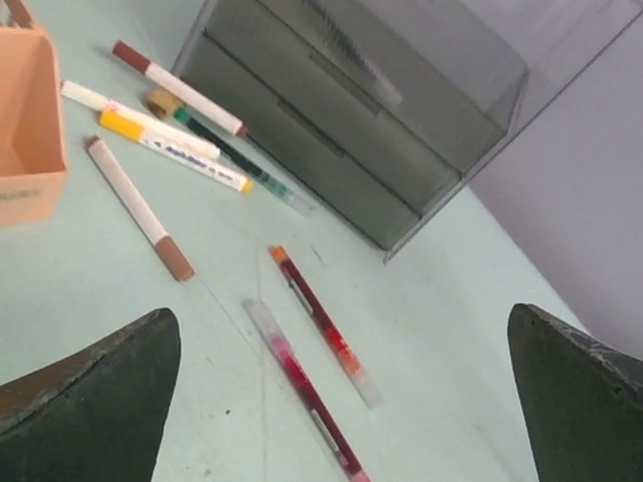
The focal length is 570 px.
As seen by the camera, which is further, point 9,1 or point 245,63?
point 245,63

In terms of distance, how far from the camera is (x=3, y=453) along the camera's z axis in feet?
0.25

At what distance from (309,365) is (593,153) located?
0.47m

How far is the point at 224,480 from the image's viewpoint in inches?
12.36

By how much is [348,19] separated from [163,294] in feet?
0.80

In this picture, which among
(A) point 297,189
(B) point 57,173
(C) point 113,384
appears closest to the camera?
(C) point 113,384

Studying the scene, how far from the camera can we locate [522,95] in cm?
51.0

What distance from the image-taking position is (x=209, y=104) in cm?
48.0

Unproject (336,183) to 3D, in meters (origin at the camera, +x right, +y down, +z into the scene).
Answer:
(0.014, -0.051, 0.511)

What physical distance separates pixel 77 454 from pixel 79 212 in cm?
30.5

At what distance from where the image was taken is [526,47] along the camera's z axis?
548 mm

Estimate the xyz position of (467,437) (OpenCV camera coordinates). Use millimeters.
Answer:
(115, 154, 439)

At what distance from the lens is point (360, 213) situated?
519 millimetres

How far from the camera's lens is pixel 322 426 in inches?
14.42

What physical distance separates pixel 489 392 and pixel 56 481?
44.9 centimetres

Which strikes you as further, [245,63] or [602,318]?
[602,318]

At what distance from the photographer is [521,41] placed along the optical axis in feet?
1.81

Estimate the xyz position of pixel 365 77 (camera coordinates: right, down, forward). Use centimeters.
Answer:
(3.5, -12.9, 45.3)

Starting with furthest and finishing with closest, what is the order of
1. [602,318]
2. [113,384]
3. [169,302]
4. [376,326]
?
1. [602,318]
2. [376,326]
3. [169,302]
4. [113,384]

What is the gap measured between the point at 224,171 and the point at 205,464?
23.0 cm

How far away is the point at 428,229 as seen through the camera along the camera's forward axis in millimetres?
598

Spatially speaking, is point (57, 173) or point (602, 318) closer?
point (57, 173)

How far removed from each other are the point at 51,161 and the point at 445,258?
378 millimetres
